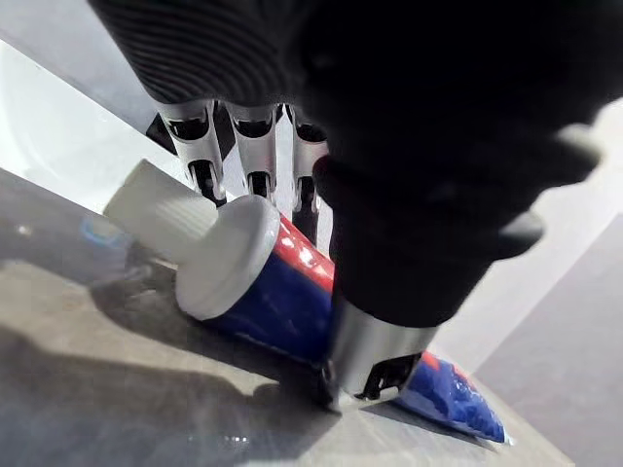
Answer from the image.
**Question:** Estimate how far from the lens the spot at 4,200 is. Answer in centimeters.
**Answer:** 9.4 cm.

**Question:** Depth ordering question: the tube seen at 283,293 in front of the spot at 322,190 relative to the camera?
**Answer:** No.

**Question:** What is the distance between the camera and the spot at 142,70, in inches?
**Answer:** 3.3 in.

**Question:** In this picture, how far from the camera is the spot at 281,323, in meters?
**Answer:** 0.099 m.

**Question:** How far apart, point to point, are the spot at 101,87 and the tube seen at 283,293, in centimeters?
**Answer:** 43.5 cm.

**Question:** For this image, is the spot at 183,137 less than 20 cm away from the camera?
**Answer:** Yes.

